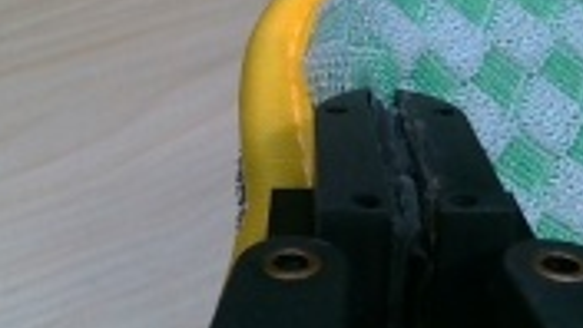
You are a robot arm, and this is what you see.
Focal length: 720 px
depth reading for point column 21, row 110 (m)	0.300
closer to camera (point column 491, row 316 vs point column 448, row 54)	point column 491, row 316
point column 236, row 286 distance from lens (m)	0.070
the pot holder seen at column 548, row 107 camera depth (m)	0.144
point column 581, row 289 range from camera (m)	0.069
